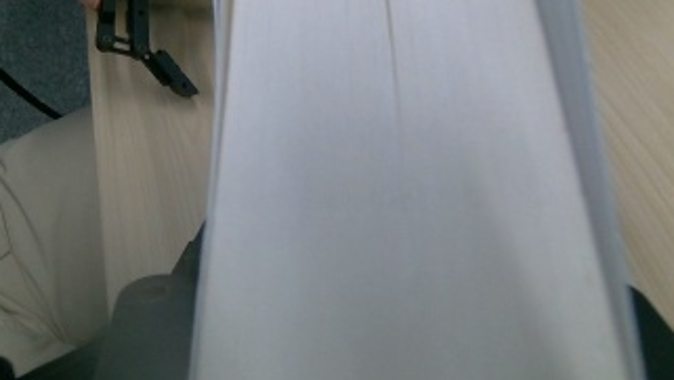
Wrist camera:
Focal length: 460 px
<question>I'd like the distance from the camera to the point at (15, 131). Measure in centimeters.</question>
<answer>110.3</answer>
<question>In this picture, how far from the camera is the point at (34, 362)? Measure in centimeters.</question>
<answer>31.4</answer>
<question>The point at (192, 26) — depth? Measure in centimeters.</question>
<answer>37.2</answer>
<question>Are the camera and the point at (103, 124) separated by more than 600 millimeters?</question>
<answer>No</answer>
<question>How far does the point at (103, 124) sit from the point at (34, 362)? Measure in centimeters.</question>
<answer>17.7</answer>
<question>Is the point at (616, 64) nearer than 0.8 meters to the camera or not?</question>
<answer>Yes</answer>
